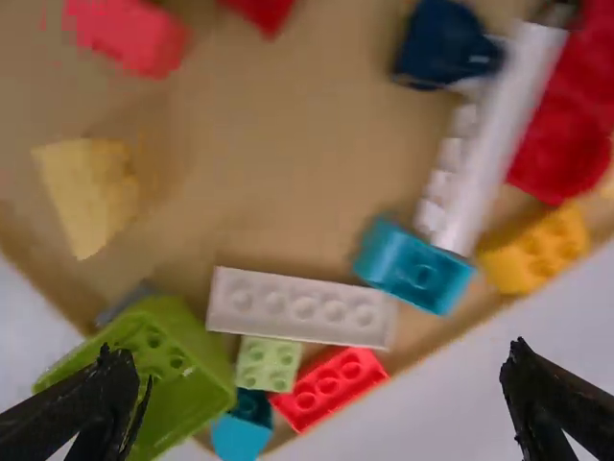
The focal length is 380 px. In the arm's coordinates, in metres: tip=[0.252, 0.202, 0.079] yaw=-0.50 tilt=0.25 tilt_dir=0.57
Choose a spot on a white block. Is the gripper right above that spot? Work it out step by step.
White block: pixel (299, 307)
Spot straight below the gripper: (291, 250)
Gap right in the picture ~ 0.004 m
Gap up in the picture ~ -0.028 m
Picture right, in the arm's axes = (cos(yaw), sin(yaw)) = (cos(-0.50), sin(-0.50)) = (0.878, -0.479)
Picture up, in the arm's axes = (-sin(yaw), cos(yaw)) = (0.479, 0.878)
Move = gap right * picture right + gap up * picture up = 0.004 * (0.878, -0.479) + (-0.028) * (0.479, 0.878) = (-0.010, -0.027) m
Goal = tip + move = (0.252, 0.202) + (-0.010, -0.027) = (0.242, 0.175) m
Length of the move = sqrt((-0.010)**2 + (-0.027)**2) = 0.029 m
Lined up (within 0.02 m)? 0.029 >= 0.02, so no
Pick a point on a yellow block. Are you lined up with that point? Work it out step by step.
Yellow block: pixel (89, 192)
Spot straight below the gripper: (291, 250)
Gap right in the picture ~ -0.082 m
Gap up in the picture ~ 0.037 m
Picture right, in the arm's axes = (cos(yaw), sin(yaw)) = (cos(-0.50), sin(-0.50)) = (0.878, -0.479)
Picture up, in the arm's axes = (-sin(yaw), cos(yaw)) = (0.479, 0.878)
Move = gap right * picture right + gap up * picture up = -0.082 * (0.878, -0.479) + 0.037 * (0.479, 0.878) = (-0.054, 0.072) m
Goal = tip + move = (0.252, 0.202) + (-0.054, 0.072) = (0.198, 0.274) m
Length of the move = sqrt((-0.054)**2 + 0.072**2) = 0.090 m
Lined up (within 0.02 m)? 0.090 >= 0.02, so no
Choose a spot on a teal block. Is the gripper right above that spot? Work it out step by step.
Teal block: pixel (413, 264)
Spot straight below the gripper: (291, 250)
Gap right in the picture ~ 0.062 m
Gap up in the picture ~ -0.005 m
Picture right, in the arm's axes = (cos(yaw), sin(yaw)) = (cos(-0.50), sin(-0.50)) = (0.878, -0.479)
Picture up, in the arm's axes = (-sin(yaw), cos(yaw)) = (0.479, 0.878)
Move = gap right * picture right + gap up * picture up = 0.062 * (0.878, -0.479) + (-0.005) * (0.479, 0.878) = (0.052, -0.034) m
Goal = tip + move = (0.252, 0.202) + (0.052, -0.034) = (0.304, 0.168) m
Length of the move = sqrt(0.052**2 + (-0.034)**2) = 0.062 m
Lined up (within 0.02 m)? 0.062 >= 0.02, so no
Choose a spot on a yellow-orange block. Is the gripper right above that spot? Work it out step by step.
Yellow-orange block: pixel (537, 252)
Spot straight below the gripper: (291, 250)
Gap right in the picture ~ 0.129 m
Gap up in the picture ~ -0.001 m
Picture right, in the arm's axes = (cos(yaw), sin(yaw)) = (cos(-0.50), sin(-0.50)) = (0.878, -0.479)
Picture up, in the arm's axes = (-sin(yaw), cos(yaw)) = (0.479, 0.878)
Move = gap right * picture right + gap up * picture up = 0.129 * (0.878, -0.479) + (-0.001) * (0.479, 0.878) = (0.113, -0.063) m
Goal = tip + move = (0.252, 0.202) + (0.113, -0.063) = (0.365, 0.139) m
Length of the move = sqrt(0.113**2 + (-0.063)**2) = 0.129 m
Lined up (within 0.02 m)? 0.129 >= 0.02, so no
